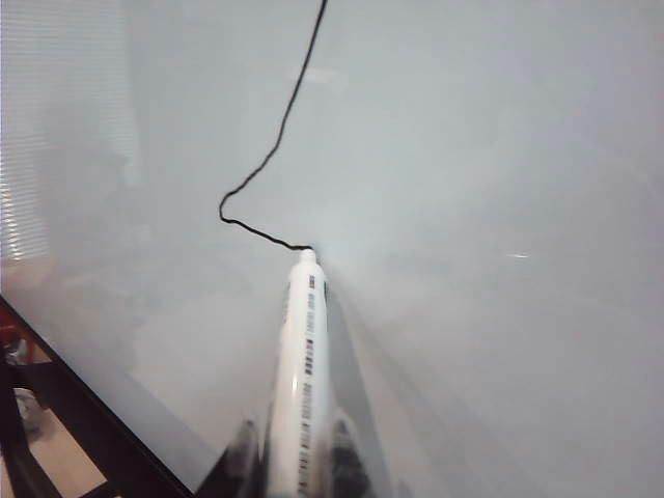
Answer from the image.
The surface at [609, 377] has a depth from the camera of 13 centimeters.
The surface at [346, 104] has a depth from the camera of 17 centimeters.
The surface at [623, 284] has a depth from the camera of 12 centimeters.
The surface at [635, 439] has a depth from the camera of 13 centimeters.
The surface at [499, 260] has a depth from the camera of 14 centimeters.
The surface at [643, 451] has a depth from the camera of 13 centimeters.
